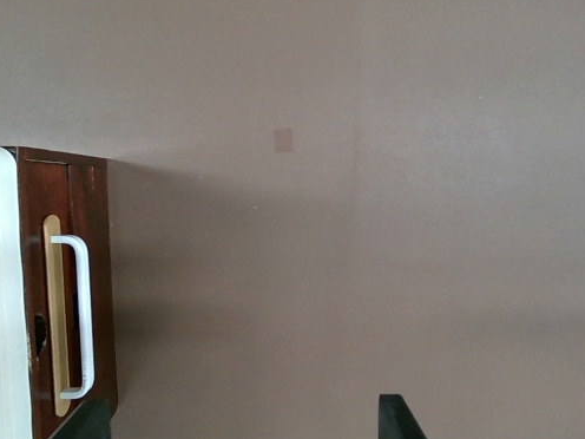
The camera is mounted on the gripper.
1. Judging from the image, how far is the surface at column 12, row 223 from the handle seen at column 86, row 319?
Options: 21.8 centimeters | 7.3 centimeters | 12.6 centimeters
12.6 centimeters
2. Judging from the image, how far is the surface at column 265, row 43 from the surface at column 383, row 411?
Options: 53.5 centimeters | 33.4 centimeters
53.5 centimeters
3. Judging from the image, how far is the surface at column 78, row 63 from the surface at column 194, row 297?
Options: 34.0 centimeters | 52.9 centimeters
34.0 centimeters
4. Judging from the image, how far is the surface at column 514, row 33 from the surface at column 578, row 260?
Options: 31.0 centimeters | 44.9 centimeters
31.0 centimeters
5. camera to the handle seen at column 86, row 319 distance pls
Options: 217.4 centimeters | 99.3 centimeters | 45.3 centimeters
45.3 centimeters
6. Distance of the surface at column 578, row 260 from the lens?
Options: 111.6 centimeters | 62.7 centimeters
62.7 centimeters
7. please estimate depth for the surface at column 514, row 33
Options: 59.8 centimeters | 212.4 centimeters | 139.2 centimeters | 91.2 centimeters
59.8 centimeters
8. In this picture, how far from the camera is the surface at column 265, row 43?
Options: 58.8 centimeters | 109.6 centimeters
58.8 centimeters
